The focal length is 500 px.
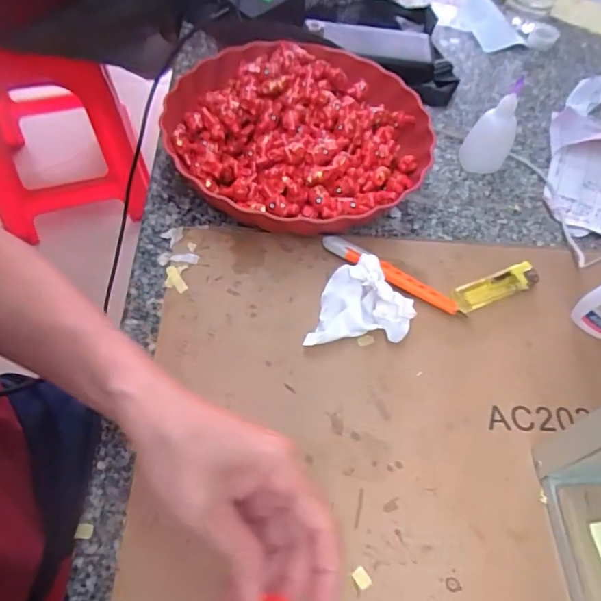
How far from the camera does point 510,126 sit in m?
0.482

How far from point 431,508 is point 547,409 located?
0.120m

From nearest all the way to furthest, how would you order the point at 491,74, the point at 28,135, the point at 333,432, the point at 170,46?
the point at 333,432
the point at 491,74
the point at 170,46
the point at 28,135

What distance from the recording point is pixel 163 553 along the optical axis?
30.0 centimetres

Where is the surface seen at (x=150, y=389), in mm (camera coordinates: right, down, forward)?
(-77, 46, 260)

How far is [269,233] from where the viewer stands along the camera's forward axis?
1.425 ft

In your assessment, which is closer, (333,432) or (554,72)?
(333,432)

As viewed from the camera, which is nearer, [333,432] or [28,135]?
[333,432]

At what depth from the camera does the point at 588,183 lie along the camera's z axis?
51.9 centimetres

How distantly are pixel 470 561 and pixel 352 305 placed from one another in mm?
184

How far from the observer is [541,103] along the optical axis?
1.930 feet

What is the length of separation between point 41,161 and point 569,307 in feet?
4.799

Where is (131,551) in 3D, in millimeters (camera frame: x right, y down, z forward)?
(-101, 150, 300)

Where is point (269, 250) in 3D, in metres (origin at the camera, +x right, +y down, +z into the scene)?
(-0.027, -0.043, 0.428)

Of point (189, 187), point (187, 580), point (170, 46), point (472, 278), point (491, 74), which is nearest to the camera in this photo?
point (187, 580)

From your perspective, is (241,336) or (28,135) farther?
(28,135)

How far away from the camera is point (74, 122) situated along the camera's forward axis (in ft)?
4.524

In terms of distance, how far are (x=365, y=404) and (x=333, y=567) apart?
5.59 inches

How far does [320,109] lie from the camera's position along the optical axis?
0.473m

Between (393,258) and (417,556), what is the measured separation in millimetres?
231

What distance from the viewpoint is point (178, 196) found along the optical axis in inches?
18.10

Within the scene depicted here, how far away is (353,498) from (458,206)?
298mm

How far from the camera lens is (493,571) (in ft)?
1.008
